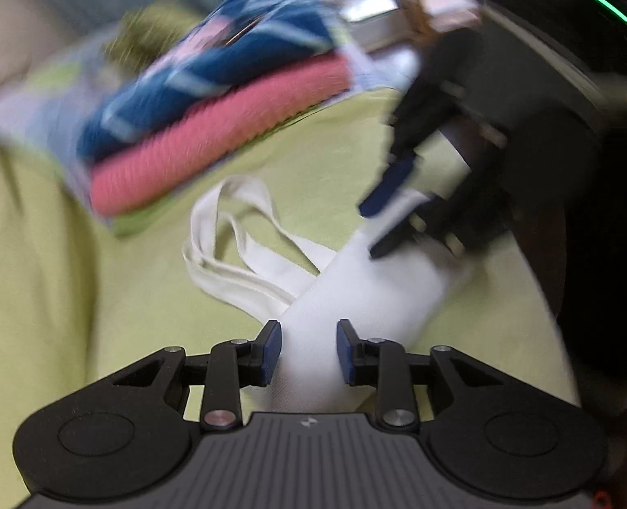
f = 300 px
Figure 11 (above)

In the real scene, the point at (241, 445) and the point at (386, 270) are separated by 15 cm, point to point.
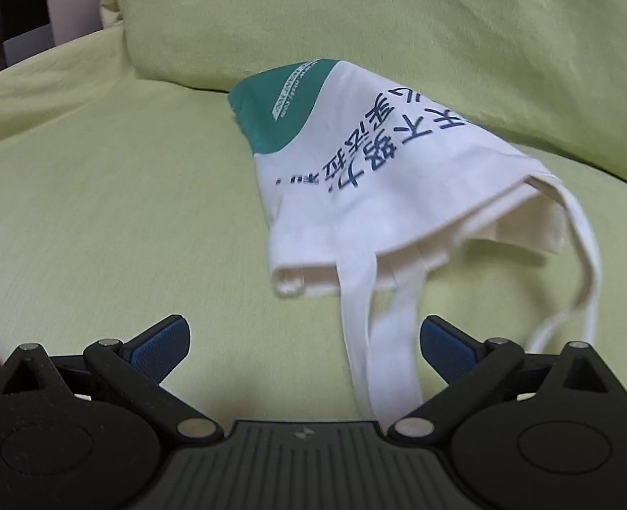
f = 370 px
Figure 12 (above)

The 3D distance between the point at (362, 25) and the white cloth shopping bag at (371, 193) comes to 36 cm.
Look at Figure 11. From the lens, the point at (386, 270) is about 18 cm away.
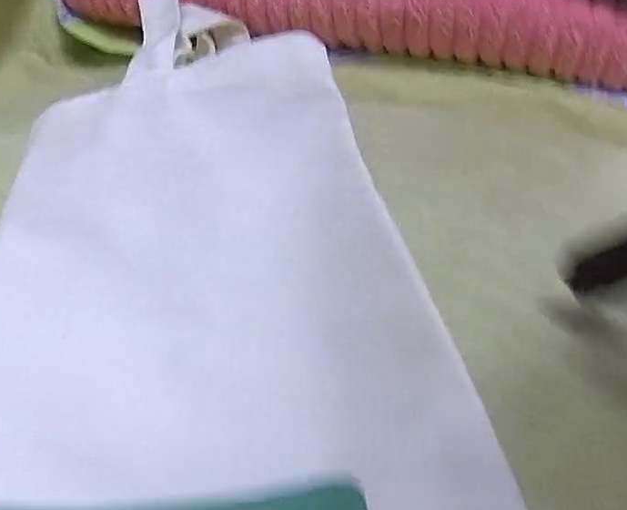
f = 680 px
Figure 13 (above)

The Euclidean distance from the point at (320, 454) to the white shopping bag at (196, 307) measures 8 cm.
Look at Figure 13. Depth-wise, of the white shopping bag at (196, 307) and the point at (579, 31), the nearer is the white shopping bag at (196, 307).
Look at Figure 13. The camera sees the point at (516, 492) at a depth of 17 cm.
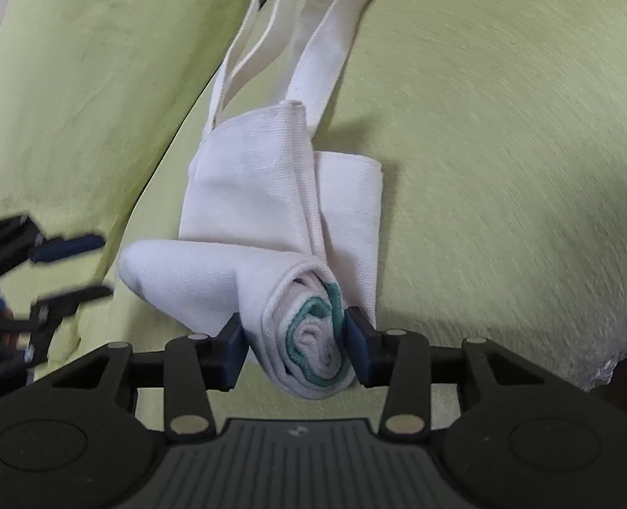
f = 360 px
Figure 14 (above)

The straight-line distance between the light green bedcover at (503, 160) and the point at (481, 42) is 7 cm.
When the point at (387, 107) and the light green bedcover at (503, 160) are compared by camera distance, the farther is the point at (387, 107).
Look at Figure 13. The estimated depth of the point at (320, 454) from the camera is 18 cm.
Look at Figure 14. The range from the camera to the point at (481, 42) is 15 cm.
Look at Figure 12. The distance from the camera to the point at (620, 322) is 23 cm.
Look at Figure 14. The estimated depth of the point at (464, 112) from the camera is 15 cm.
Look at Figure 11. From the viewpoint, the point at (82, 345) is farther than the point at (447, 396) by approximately 29 cm.
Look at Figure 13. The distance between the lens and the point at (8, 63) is 56 cm.
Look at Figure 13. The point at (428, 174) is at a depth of 35 cm.
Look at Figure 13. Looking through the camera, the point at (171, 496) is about 17 cm away.
